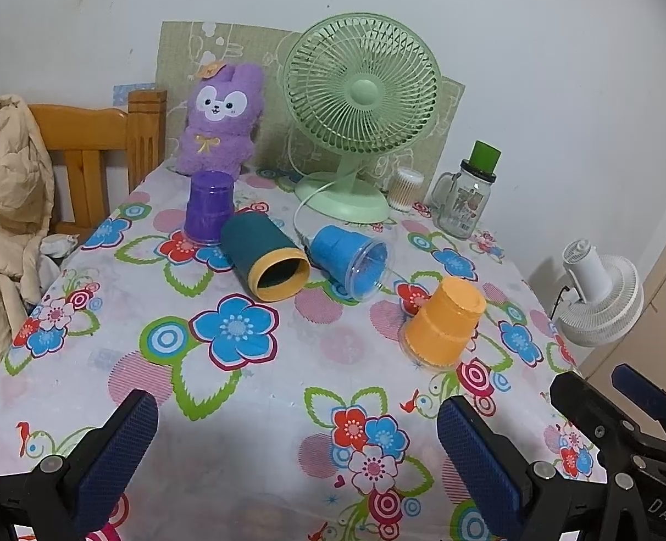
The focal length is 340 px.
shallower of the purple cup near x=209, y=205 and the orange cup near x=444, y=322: The orange cup.
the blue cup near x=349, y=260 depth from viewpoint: 357 millimeters.
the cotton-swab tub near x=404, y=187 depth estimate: 630 millimeters.
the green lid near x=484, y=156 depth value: 545 millimeters.
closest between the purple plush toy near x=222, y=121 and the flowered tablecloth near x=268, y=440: The flowered tablecloth.
